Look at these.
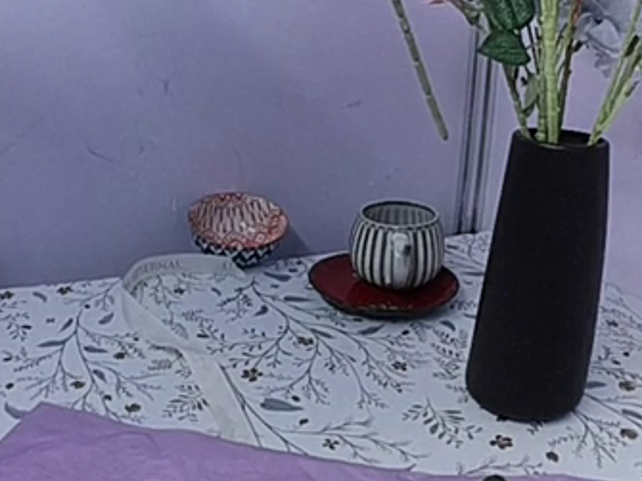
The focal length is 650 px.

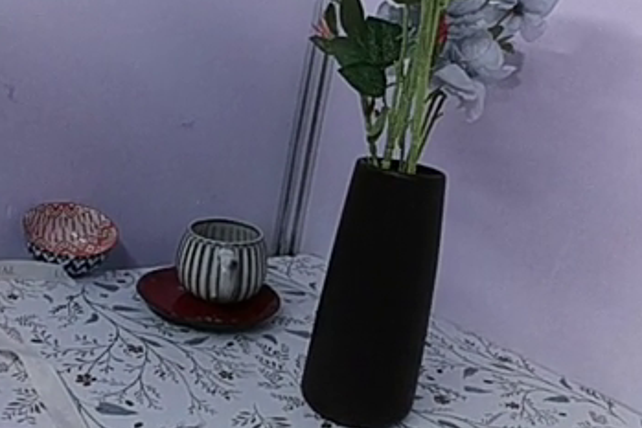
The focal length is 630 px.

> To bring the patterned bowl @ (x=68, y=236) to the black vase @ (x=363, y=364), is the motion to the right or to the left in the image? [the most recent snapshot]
Right.
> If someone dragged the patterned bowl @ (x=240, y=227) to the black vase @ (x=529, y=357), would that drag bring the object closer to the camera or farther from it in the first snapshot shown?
Closer.
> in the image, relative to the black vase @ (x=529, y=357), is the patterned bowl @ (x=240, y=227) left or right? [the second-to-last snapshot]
Left.
